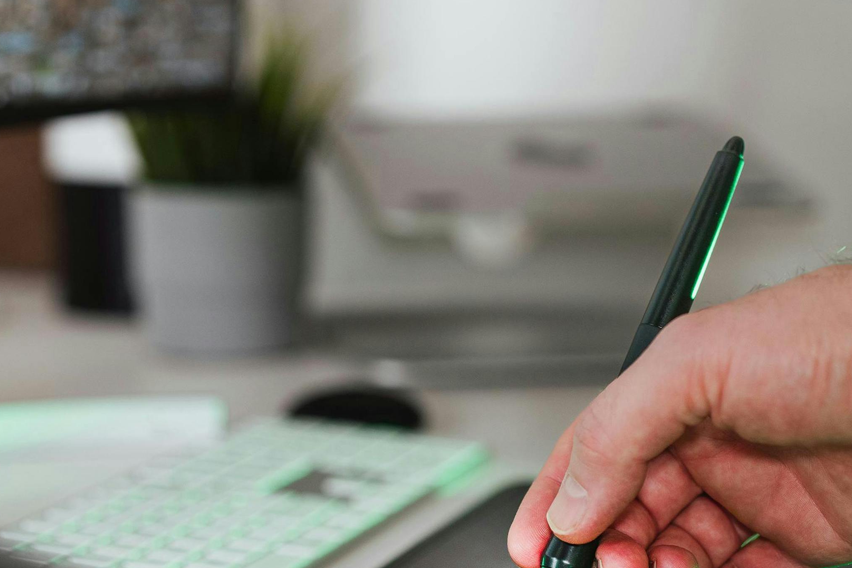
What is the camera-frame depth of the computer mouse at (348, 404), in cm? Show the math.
Opposite edges: (291, 404), (425, 418)
Physical size across the view ≈ 7.3 cm
Size in pixels = √((425 − 291)² + (418 − 404)²) = 135 px
Focal length ≈ 1270 px
Distance from the camera = focal length × physical size ÷ size in pixels = 1270 × 7.3 ÷ 135 = 68.7 cm
